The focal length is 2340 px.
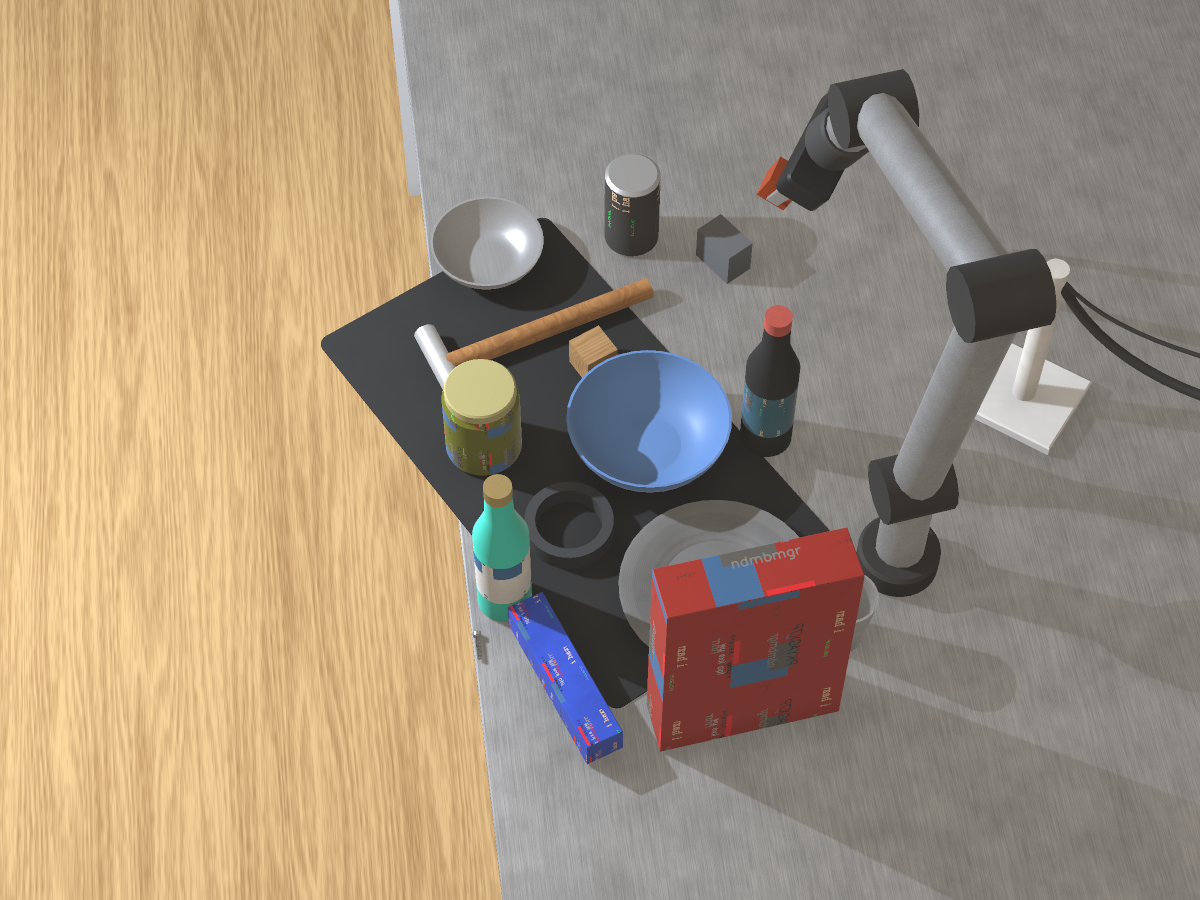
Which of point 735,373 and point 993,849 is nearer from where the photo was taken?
point 993,849

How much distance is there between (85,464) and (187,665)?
1.331 feet

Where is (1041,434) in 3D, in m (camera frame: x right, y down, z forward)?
(0.508, -0.018, 2.690)

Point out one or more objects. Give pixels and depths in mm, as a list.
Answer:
- bowl (649, 420): 2710 mm
- box (751, 637): 2318 mm

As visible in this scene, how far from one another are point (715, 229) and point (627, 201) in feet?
0.40

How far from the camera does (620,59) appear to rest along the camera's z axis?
3.03 m

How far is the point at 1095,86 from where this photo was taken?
300.2 cm

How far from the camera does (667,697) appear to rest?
2382mm

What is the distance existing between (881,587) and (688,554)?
21.7 cm

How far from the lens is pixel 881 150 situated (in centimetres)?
232.4

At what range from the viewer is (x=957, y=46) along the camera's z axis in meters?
3.04

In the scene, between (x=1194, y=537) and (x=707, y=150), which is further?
(x=707, y=150)

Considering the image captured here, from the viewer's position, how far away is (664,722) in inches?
95.61

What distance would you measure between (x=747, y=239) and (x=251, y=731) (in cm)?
113.9

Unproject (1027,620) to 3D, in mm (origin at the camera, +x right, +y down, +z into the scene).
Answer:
(470, 188, 2574)

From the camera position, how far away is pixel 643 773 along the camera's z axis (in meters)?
2.47

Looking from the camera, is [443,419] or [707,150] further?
[707,150]

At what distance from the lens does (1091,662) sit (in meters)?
2.54
